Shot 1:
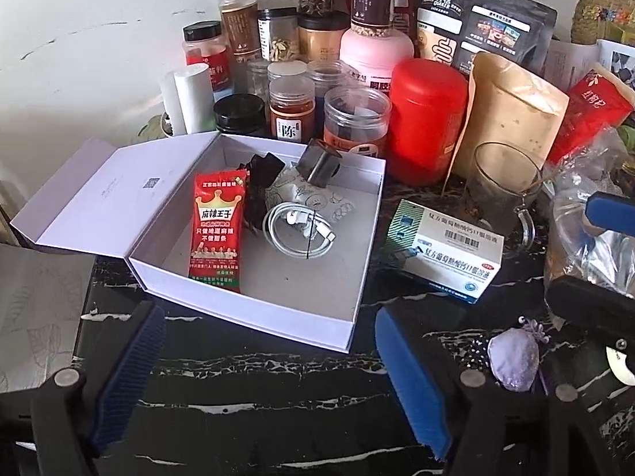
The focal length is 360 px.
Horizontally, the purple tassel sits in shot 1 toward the right.
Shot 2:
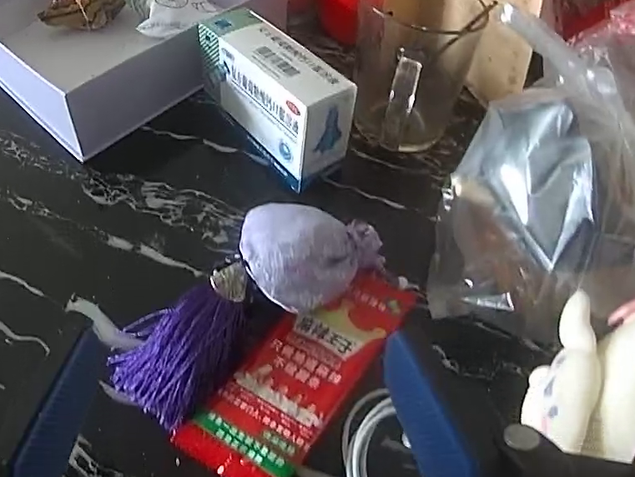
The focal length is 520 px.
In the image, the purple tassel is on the left.
